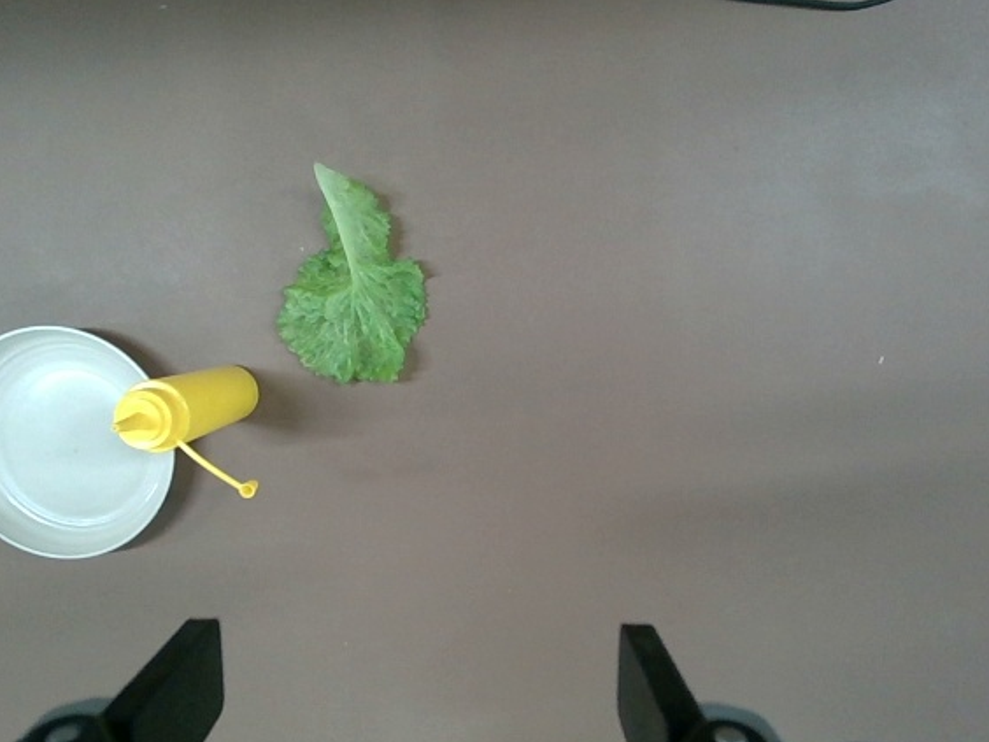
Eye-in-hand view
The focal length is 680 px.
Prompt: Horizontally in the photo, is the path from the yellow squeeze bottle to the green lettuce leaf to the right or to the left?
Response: right

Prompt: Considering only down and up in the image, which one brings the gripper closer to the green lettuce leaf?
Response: up

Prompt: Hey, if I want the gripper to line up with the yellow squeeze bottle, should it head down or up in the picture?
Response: up

